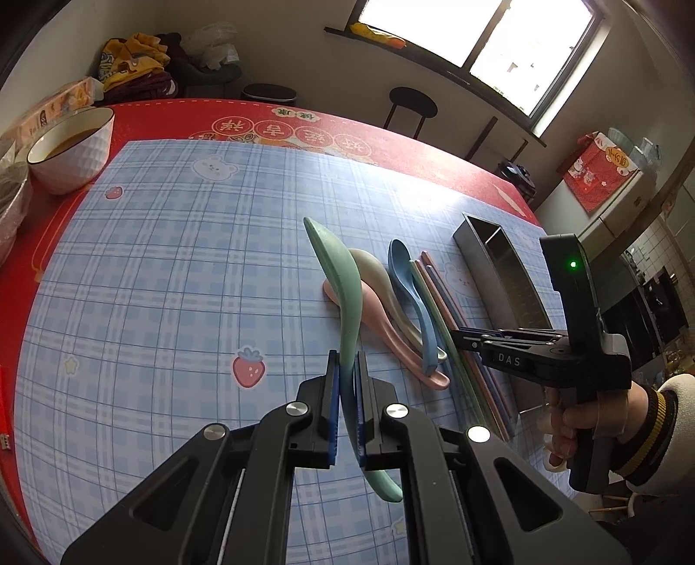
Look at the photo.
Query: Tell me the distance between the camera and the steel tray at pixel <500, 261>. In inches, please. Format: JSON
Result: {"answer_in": 14.7}
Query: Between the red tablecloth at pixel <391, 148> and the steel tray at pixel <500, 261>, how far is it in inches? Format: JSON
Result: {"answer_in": 12.1}
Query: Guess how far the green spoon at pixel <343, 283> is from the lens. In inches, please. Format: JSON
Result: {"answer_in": 4.3}
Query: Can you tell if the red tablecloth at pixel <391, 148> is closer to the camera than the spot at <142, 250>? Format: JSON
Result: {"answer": false}
